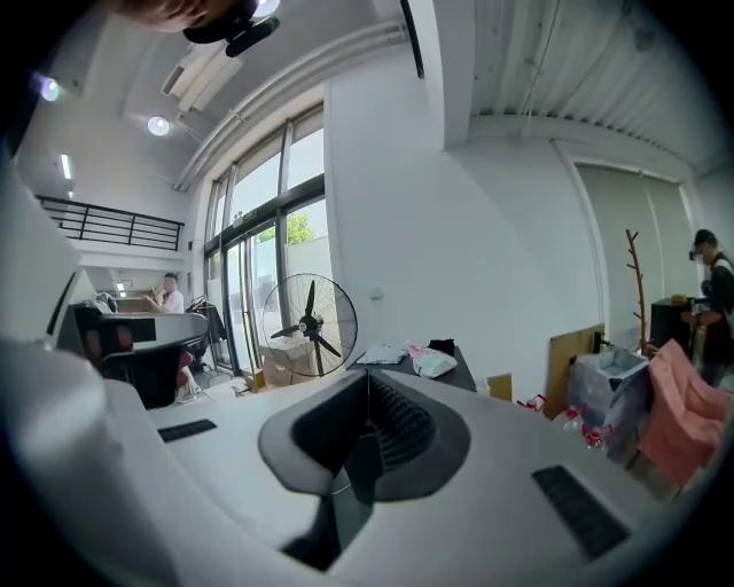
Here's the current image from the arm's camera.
**Question:** Guess how far the standing fan at (309, 325) is from the lens.
Options: 0.57 m | 1.26 m
**Answer:** 1.26 m

**Question:** Which one is more distant from the lens: the spot at (332, 310) or the spot at (223, 375)?
Options: the spot at (223, 375) | the spot at (332, 310)
**Answer:** the spot at (223, 375)

**Question:** From the camera's point of view, which is nearer: the spot at (297, 158) or the spot at (489, 384)?
Options: the spot at (297, 158) | the spot at (489, 384)
**Answer:** the spot at (489, 384)

